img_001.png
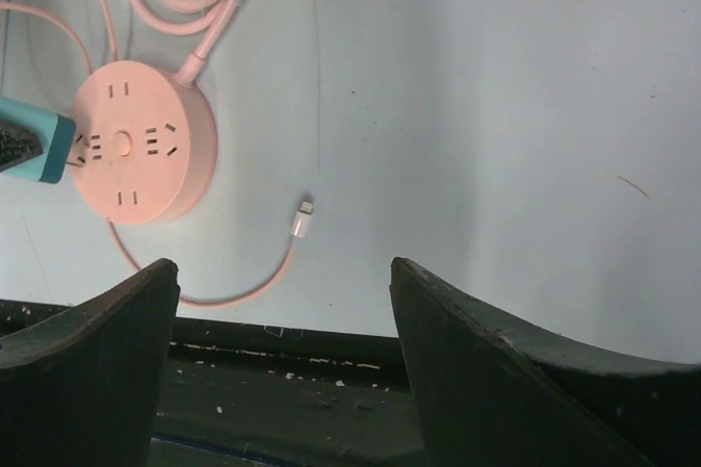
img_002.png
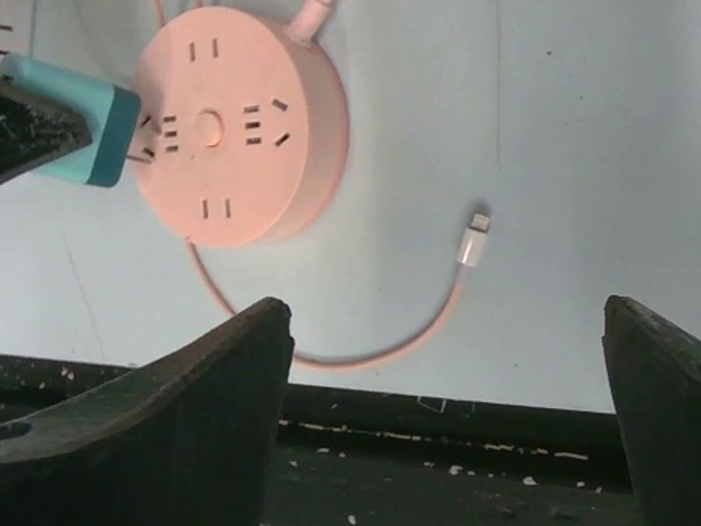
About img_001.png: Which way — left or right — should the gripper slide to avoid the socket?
Right.
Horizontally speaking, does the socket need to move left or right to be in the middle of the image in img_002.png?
Right.
